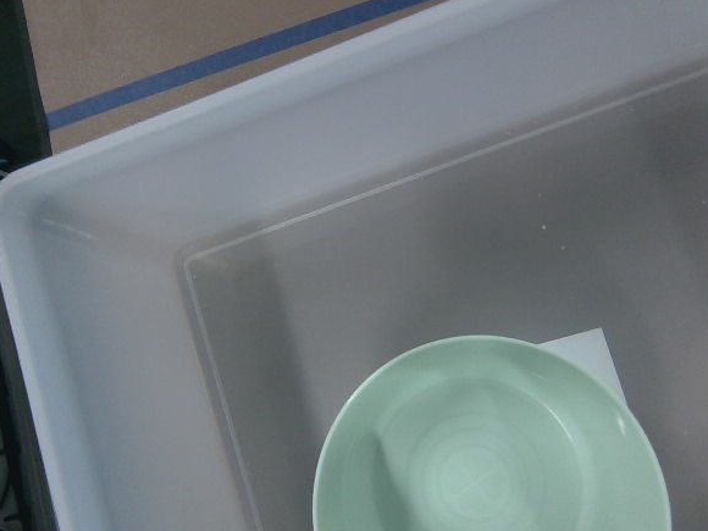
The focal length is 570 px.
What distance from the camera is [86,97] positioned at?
29.0cm

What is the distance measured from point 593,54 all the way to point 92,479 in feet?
0.758

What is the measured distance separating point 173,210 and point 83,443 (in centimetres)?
9.4

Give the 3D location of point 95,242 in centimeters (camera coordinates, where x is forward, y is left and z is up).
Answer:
(21.0, 9.5, 0.9)

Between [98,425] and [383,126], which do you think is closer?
[98,425]

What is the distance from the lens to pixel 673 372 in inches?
9.13

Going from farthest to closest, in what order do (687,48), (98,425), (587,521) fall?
1. (687,48)
2. (587,521)
3. (98,425)

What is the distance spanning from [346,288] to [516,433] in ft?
0.311

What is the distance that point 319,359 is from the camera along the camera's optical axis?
255 millimetres

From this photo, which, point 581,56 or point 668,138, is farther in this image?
point 668,138

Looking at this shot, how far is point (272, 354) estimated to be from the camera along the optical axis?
0.258 meters

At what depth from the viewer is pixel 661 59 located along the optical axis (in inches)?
9.53

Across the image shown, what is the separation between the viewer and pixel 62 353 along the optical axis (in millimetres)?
176

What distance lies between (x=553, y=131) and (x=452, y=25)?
0.109 m

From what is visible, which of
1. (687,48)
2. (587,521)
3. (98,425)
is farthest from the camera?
(687,48)

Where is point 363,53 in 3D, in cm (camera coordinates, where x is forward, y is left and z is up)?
(16.2, -0.3, 6.0)

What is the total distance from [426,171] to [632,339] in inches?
4.45

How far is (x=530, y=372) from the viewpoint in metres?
0.223

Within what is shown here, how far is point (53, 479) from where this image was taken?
15.8 cm

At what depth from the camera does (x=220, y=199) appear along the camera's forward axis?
0.233m

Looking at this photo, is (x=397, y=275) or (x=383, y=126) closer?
(x=383, y=126)

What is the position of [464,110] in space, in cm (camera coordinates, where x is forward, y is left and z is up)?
(22.8, -4.4, 6.2)

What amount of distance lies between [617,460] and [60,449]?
0.605 feet
